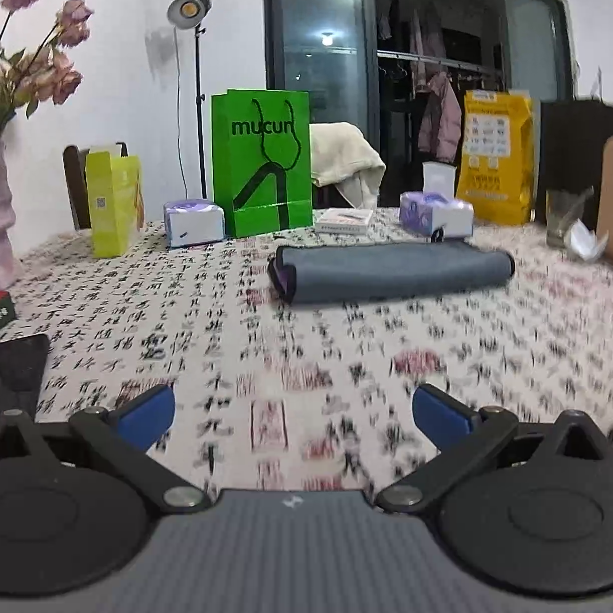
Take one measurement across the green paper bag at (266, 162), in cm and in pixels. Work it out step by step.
Physical span: about 18.4 cm
Edges: (212, 164), (310, 161)
Apparent span = sqrt((310 - 212)^2 + (164 - 161)^2) = 98 px
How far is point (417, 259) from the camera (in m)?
0.428
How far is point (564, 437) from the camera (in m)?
0.068
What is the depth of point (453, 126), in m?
2.512
